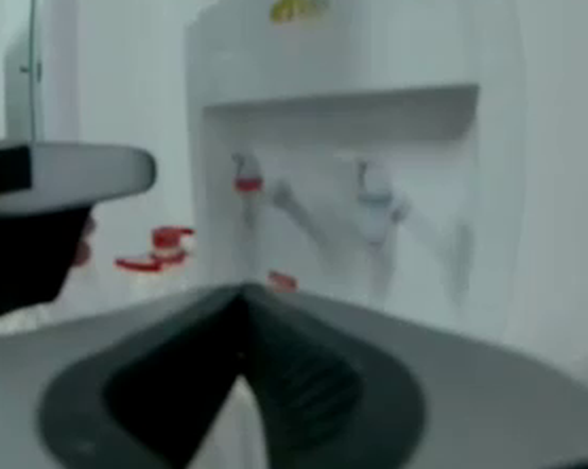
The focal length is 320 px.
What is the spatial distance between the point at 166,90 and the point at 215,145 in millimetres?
483

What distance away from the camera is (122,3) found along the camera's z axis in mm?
543

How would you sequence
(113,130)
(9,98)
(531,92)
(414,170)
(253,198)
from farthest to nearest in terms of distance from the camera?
(9,98)
(113,130)
(253,198)
(414,170)
(531,92)

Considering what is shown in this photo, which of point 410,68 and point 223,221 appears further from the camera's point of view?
point 223,221

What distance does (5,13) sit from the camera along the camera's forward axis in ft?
4.587

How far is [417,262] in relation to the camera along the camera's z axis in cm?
26.1

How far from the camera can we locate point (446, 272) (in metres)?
0.248

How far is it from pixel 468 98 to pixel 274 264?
231 mm

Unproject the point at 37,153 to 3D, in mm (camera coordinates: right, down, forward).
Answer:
(-101, -26, 99)

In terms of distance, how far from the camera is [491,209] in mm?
195

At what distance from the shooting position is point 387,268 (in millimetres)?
276

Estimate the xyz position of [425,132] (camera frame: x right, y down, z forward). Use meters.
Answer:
(0.099, -0.070, 0.224)

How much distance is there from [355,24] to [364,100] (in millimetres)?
63

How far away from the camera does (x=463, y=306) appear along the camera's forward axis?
241mm

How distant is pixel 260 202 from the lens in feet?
1.066

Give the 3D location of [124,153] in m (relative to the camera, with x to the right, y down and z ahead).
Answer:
(-0.077, -0.034, 0.129)

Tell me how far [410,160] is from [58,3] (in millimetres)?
745

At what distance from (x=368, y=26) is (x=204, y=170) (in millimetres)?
207

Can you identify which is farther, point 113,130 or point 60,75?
point 113,130

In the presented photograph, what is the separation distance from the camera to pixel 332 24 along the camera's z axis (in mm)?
194

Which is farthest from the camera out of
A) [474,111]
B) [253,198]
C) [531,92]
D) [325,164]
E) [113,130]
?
[113,130]

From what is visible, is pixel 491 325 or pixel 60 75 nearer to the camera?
pixel 491 325

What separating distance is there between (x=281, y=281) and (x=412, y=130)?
0.642ft
